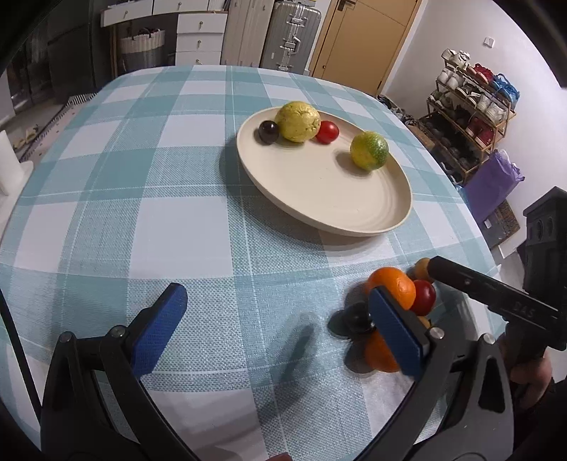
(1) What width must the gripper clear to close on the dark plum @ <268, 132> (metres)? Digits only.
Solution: 0.023
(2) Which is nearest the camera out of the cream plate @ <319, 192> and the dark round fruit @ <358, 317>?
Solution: dark round fruit
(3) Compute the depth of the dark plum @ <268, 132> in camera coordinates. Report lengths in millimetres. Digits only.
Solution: 221
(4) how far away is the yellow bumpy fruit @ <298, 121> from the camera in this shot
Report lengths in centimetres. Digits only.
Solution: 21.5
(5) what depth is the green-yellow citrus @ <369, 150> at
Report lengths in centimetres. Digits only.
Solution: 21.7
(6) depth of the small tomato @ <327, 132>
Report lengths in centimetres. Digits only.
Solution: 24.8
